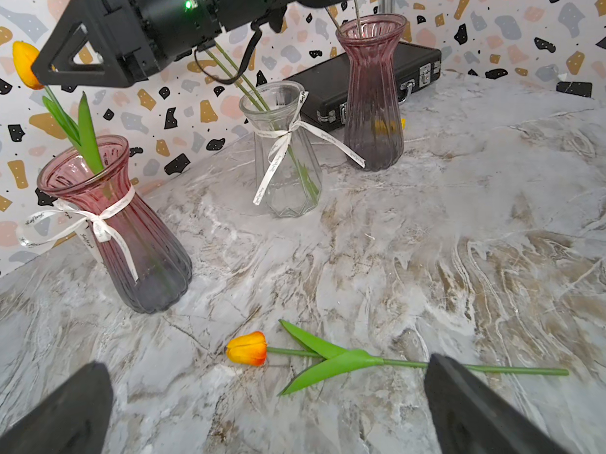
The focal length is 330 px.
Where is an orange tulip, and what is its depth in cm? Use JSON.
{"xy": [246, 350], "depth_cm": 35.2}
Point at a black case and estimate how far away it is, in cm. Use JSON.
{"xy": [325, 78], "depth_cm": 71.1}
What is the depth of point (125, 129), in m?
0.626
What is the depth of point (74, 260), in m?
0.565
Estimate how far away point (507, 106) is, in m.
0.609
